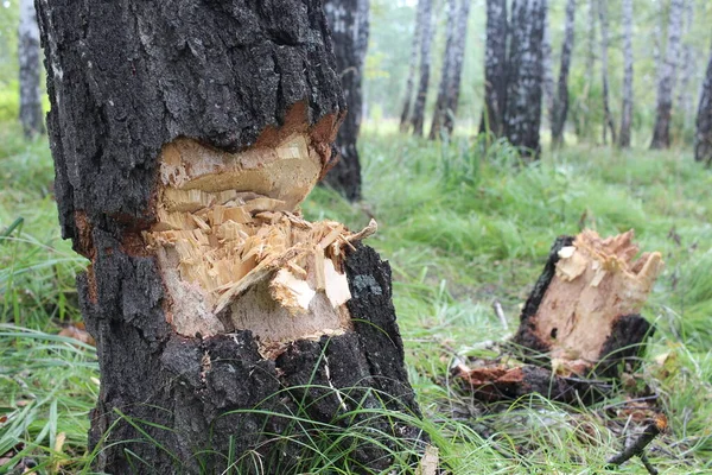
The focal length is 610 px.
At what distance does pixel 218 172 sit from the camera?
1.43 m

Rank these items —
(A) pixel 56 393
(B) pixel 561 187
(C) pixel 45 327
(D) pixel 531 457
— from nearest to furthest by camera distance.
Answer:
1. (D) pixel 531 457
2. (A) pixel 56 393
3. (C) pixel 45 327
4. (B) pixel 561 187

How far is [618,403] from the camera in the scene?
83.7 inches

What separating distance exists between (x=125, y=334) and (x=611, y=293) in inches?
75.0

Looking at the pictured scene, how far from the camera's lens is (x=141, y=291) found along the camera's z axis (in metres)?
1.37

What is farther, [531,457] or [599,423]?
[599,423]

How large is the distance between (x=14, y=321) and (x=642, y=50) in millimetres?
37209

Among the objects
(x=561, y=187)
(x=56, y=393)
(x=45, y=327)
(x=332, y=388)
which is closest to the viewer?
(x=332, y=388)

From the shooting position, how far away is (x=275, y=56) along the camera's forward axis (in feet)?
4.49

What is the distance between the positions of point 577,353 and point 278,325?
1547mm

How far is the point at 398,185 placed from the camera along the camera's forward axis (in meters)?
5.43

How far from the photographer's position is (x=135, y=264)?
1.37 meters

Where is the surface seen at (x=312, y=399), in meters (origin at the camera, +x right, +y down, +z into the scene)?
(-0.09, 0.35, 1.33)

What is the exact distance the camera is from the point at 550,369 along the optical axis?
234 cm

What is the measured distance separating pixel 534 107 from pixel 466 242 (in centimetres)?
309

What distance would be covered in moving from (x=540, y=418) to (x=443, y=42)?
3418 centimetres

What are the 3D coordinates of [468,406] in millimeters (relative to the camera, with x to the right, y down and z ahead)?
(378, 570, 2051)

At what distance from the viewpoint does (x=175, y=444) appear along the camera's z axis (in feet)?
4.36

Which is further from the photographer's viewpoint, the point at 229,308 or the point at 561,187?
the point at 561,187

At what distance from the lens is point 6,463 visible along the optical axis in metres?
1.56

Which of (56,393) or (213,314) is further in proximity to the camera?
(56,393)

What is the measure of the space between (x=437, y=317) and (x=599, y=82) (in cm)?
1752

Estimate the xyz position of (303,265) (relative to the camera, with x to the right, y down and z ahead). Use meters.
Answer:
(-0.12, 0.07, 1.43)
